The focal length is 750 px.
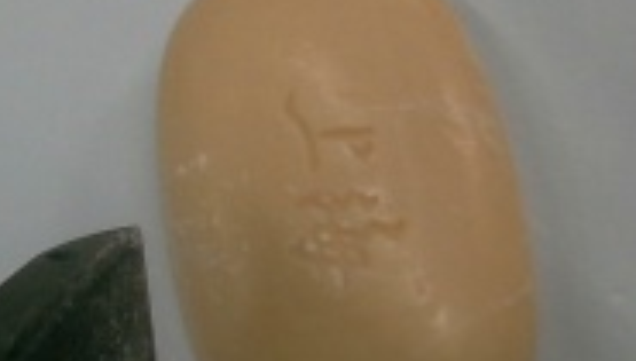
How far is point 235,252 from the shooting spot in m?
0.113

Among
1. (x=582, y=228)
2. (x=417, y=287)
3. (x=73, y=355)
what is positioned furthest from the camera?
(x=582, y=228)

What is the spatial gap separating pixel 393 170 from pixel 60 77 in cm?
7.4

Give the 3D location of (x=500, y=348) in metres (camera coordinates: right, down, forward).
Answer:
(0.027, 0.025, 0.108)

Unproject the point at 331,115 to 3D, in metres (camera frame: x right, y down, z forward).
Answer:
(0.002, -0.010, 0.115)

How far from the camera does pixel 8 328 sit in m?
0.072

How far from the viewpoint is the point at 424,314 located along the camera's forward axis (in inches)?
4.21

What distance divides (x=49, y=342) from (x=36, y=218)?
0.248 ft

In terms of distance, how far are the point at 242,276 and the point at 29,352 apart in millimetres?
44

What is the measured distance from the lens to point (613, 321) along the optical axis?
0.417 ft

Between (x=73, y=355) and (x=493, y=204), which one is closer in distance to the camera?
(x=73, y=355)

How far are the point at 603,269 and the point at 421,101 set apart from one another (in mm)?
48

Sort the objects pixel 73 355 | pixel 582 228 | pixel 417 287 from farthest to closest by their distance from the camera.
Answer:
pixel 582 228 → pixel 417 287 → pixel 73 355

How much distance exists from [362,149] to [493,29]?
4.8cm

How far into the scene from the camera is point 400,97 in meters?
0.115

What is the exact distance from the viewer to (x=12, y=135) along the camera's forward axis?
0.150 m

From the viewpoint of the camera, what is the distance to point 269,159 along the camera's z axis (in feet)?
0.375

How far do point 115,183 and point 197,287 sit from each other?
38mm

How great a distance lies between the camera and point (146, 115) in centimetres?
14.8

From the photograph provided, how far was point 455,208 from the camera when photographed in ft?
0.363

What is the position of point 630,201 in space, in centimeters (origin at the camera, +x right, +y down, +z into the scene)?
(5.8, 0.4, 13.2)

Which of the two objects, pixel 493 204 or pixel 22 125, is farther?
pixel 22 125

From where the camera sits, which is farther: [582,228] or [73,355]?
[582,228]
